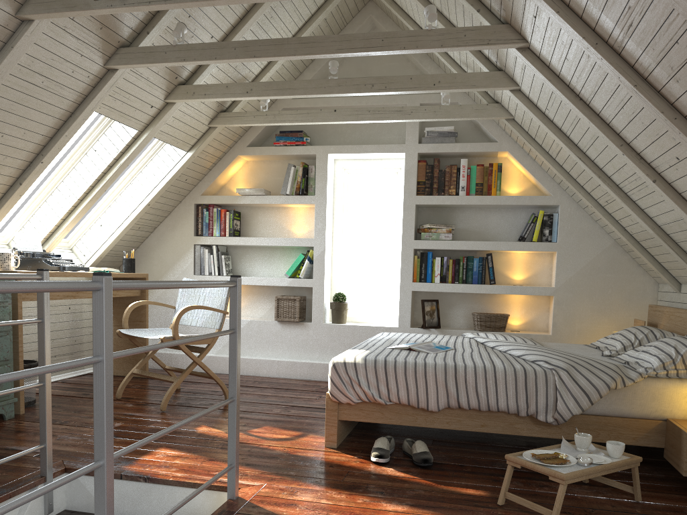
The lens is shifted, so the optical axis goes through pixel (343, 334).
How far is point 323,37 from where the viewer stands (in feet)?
9.14

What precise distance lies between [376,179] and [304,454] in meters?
2.85

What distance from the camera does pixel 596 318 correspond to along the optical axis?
425cm

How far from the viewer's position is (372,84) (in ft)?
11.0

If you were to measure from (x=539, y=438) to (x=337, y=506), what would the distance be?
1473 mm

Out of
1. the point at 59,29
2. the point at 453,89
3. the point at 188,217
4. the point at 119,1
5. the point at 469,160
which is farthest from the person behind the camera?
the point at 188,217

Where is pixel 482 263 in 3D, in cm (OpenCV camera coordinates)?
(104, -53, 443)

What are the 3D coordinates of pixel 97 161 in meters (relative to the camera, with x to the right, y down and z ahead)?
(-1.58, -1.11, 3.79)

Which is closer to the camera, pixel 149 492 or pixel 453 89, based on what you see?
pixel 149 492

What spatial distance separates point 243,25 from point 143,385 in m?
2.48

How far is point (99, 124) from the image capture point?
3.72m

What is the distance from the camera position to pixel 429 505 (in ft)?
7.15

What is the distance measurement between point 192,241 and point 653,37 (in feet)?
12.5

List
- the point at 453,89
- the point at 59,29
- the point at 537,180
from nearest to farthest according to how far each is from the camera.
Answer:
the point at 59,29
the point at 453,89
the point at 537,180

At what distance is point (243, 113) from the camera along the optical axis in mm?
4151

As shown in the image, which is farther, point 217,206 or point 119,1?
point 217,206

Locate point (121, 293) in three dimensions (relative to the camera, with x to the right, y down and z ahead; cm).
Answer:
(-160, -30, 427)

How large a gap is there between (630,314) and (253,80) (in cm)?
314

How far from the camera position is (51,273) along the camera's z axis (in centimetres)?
350

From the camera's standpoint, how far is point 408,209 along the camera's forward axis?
4.48m

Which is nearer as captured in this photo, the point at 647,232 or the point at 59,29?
the point at 59,29

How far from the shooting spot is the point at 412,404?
2724 mm

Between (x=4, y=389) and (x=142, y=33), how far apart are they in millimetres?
2008
